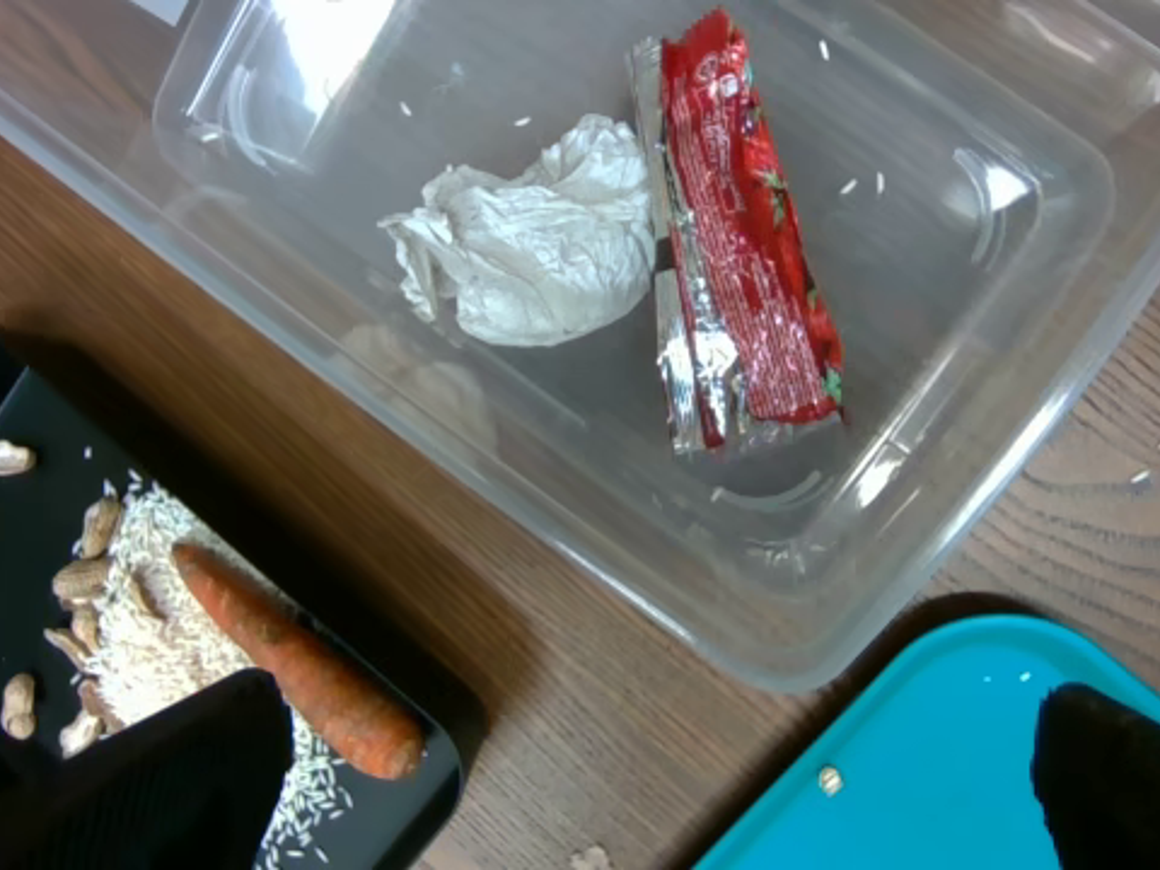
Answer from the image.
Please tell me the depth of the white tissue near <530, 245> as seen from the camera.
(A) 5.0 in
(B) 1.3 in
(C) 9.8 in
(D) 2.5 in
C
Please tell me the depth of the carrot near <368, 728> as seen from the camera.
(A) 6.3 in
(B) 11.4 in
B
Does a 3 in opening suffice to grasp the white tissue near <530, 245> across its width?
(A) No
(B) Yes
B
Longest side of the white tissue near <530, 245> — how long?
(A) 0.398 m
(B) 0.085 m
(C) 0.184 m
B
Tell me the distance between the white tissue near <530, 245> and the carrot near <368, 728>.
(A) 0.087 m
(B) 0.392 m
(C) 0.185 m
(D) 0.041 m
C
